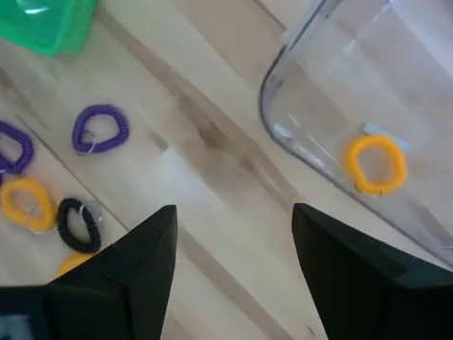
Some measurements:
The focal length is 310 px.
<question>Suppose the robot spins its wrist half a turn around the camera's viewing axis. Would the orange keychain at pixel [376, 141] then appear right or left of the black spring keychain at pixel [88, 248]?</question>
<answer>left</answer>
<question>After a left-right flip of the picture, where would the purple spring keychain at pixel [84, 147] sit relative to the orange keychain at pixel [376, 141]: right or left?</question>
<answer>right</answer>
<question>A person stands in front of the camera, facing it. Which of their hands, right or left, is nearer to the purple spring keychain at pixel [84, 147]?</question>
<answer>right</answer>
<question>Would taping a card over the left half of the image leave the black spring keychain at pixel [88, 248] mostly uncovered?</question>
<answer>no</answer>
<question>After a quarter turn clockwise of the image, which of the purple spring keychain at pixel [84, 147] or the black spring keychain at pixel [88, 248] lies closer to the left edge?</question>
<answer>the black spring keychain</answer>
